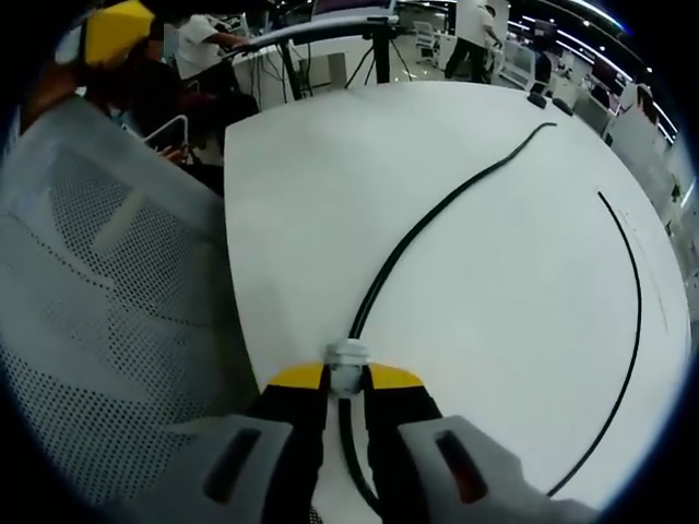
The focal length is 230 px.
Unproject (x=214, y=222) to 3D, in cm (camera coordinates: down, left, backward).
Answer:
(-4.2, 13.9, -20.5)

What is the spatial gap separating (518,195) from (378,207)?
0.153m

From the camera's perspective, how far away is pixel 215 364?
5.44 inches

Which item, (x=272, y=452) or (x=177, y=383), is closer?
(x=272, y=452)

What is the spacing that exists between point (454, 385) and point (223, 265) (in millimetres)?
210

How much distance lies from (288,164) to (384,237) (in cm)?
13.7

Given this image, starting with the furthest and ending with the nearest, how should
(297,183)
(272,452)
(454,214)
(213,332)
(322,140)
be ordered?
(322,140)
(297,183)
(454,214)
(213,332)
(272,452)

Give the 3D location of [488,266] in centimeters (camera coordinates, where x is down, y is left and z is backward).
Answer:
(0.3, -10.4, -15.0)

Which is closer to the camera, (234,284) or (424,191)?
(234,284)

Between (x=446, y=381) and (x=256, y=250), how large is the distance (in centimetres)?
16.4

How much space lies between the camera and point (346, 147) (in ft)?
0.752

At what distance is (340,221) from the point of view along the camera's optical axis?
0.178 meters

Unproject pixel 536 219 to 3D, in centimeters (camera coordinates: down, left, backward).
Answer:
(-4.3, -18.4, -16.9)

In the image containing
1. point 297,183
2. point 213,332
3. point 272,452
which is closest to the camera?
point 272,452

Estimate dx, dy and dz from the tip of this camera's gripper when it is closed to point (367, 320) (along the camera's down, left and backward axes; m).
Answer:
(-0.026, -0.007, -0.014)

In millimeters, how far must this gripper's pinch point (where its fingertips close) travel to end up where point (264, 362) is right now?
58

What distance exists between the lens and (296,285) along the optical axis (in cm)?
15.4

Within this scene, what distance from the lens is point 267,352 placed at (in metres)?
0.133

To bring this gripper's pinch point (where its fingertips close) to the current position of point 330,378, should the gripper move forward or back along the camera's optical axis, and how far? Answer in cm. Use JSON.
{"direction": "back", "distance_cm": 2.2}

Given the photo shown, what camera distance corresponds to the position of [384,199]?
187mm

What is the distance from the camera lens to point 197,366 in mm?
124

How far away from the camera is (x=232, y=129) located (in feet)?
0.974

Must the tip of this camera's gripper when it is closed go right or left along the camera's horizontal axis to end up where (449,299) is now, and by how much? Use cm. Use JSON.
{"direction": "right", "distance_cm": 6.2}

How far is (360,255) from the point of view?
0.162m

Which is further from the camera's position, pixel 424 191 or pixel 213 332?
pixel 424 191

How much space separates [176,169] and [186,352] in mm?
178

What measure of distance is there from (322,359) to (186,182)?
0.700 ft
